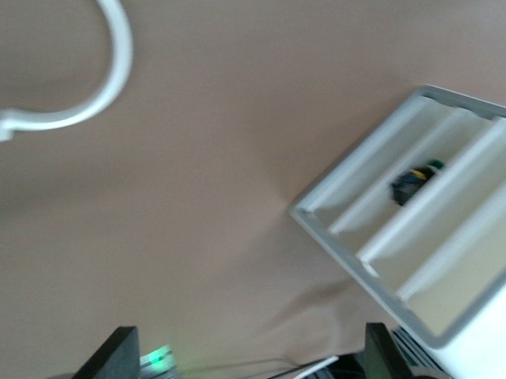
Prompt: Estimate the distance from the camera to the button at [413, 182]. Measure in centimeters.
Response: 49.7

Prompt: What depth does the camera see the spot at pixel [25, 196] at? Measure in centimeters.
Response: 41.8

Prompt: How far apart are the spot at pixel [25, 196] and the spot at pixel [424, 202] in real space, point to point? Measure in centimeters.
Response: 44.5

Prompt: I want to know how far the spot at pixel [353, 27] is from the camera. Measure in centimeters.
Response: 47.7

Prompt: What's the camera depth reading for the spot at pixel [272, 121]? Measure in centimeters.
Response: 49.4

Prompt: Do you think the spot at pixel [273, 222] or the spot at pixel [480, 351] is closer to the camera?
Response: spot at pixel [480, 351]

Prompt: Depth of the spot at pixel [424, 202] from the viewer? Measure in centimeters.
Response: 44.5

